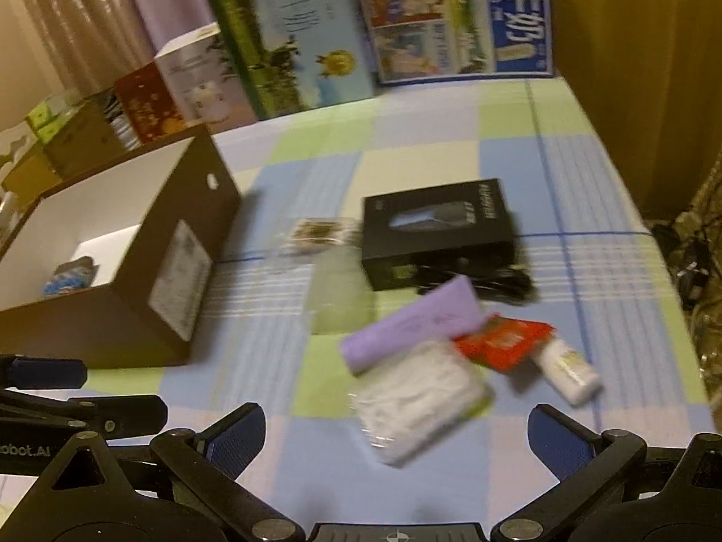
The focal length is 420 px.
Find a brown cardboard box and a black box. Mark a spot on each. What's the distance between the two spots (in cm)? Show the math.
Brown cardboard box: pixel (151, 215), depth ≈ 31.4 cm
Black box: pixel (452, 225), depth ≈ 33.3 cm
Offset across the image ≈ 25.6 cm
Depth offset = 33.3 − 31.4 = 1.9 cm
Straight-line distance = √(offset across the image² + depth offset²) = √(25.6² + 1.9²) = 25.7 cm
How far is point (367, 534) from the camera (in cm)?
5.7
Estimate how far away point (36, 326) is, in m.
0.306
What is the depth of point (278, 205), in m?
0.472
